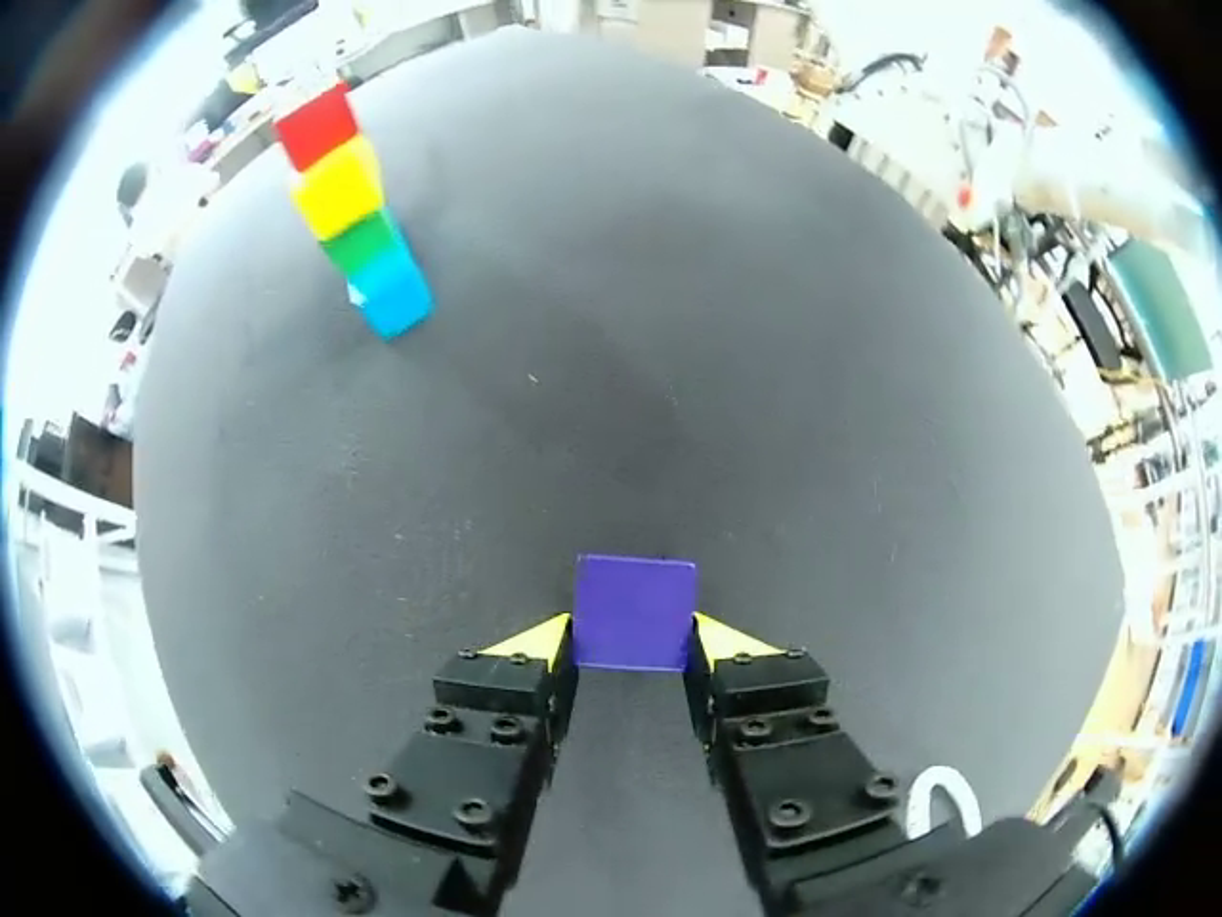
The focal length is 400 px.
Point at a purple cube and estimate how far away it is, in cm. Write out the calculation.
Position in the image: (634, 612)
Edges: (573, 609), (691, 618)
Apparent span = √((691 - 573)² + (618 - 609)²) = 118 px
True span ≈ 3.0 cm
Distance = focal length · true span / apparent span = 400 · 3.0 / 118 = 10.2 cm
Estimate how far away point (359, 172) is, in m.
0.092
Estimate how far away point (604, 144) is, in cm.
20.7
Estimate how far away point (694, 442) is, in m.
0.150
